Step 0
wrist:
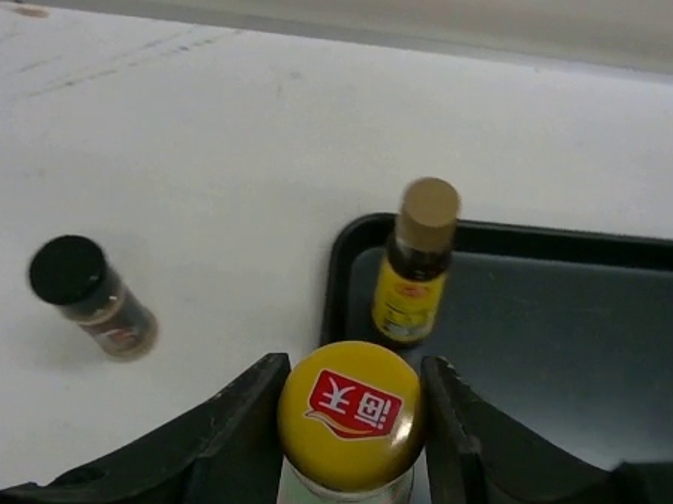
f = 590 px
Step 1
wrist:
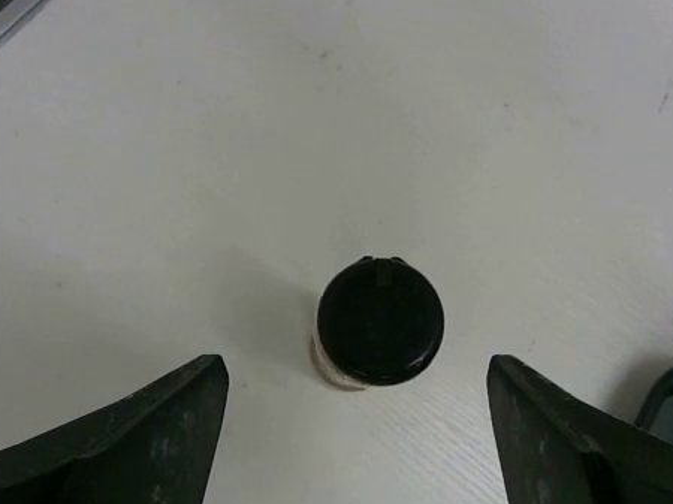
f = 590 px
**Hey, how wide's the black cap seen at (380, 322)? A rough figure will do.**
Somewhere near 4cm.

